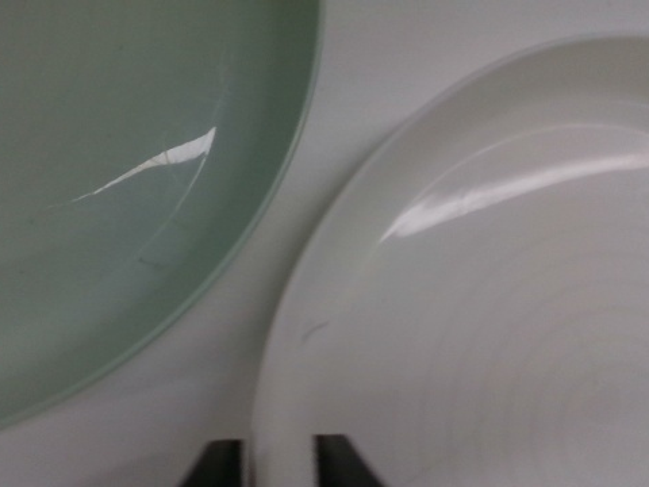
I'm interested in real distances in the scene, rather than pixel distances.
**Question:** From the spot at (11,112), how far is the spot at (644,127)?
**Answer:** Close to 0.15 metres.

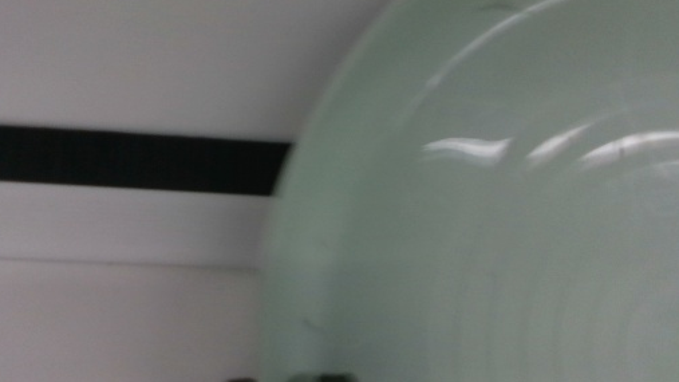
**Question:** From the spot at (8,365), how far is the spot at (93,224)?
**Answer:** Close to 0.03 metres.

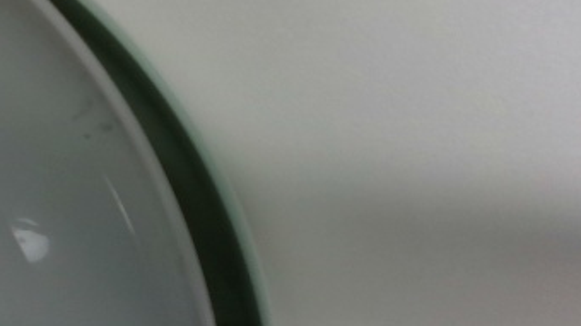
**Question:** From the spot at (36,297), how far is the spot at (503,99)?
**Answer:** Close to 0.09 metres.

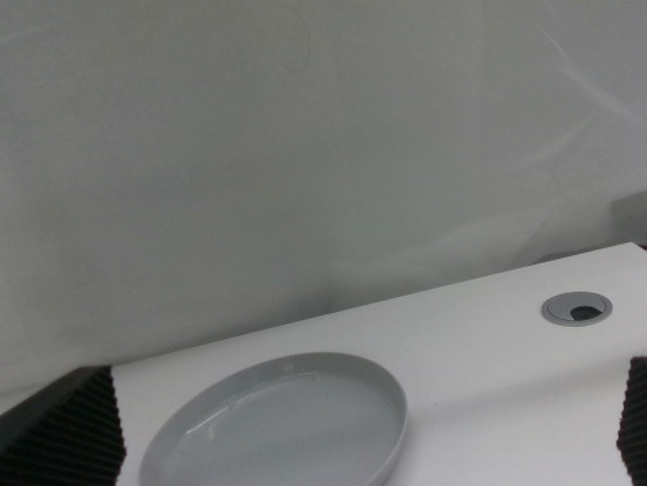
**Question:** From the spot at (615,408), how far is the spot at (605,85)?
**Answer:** Close to 0.35 metres.

